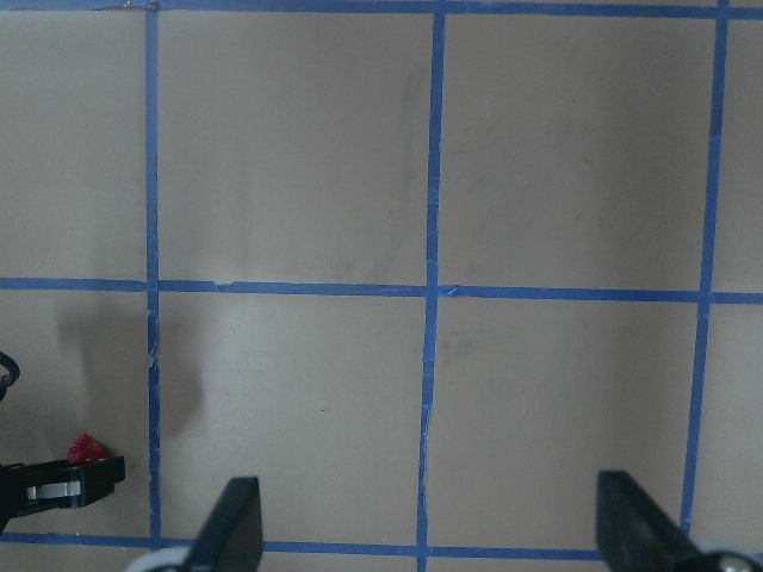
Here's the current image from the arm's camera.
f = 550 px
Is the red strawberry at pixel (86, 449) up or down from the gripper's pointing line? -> down
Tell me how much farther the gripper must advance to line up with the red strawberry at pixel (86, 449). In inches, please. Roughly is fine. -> 12 in
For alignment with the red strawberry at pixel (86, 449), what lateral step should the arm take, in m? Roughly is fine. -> left 0.27 m
